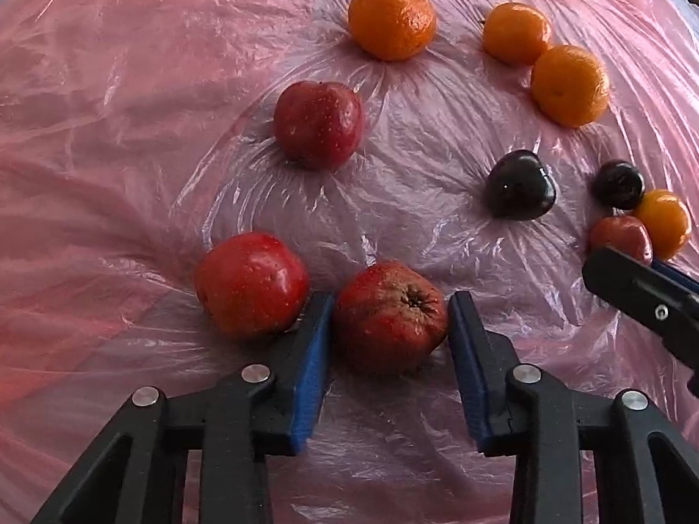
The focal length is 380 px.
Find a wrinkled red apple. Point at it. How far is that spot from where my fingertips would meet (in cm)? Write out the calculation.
Where the fingertips would meet: at (387, 304), depth: about 13.1 cm
Wrinkled red apple: at (389, 317), depth: about 9.6 cm
Ahead = object depth - fingertip depth = 9.6 - 13.1 = -3.5 cm
Right of the fingertips: about 0.1 cm
Down from the fingertips: about -0.6 cm
Total distance = sqrt(ahead^2 + right^2 + down^2) = sqrt((-3.5)^2 + 0.1^2 + (-0.6)^2) = 3.6 cm
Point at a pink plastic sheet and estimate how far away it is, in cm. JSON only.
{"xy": [111, 87], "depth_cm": 11.6}
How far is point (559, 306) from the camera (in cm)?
12.5
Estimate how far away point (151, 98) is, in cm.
11.9
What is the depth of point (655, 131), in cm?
19.3
